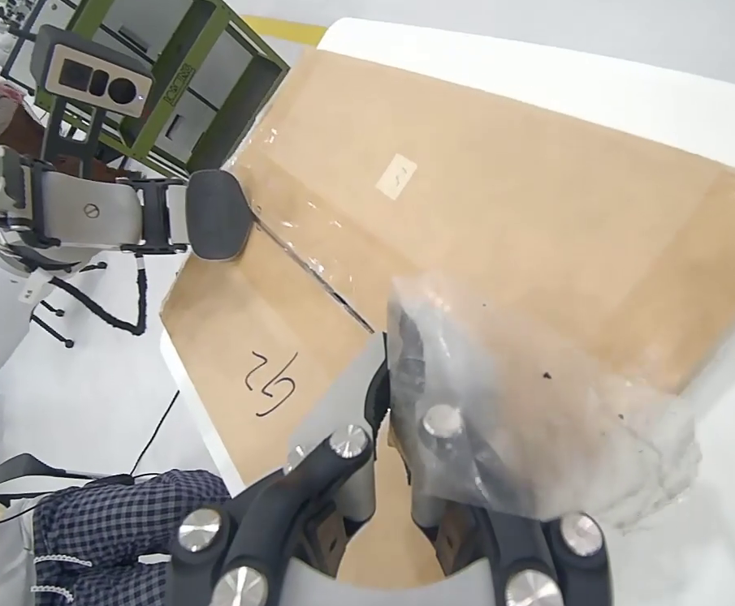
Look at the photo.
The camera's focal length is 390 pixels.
The difference in camera distance, the point at (262, 75) minus the point at (472, 3), is 0.33 meters.
As the crow flies, the point at (121, 146) to the point at (116, 490) is 1.17 meters.
In this image, the depth of the point at (109, 303) is roughly 2.30 meters.
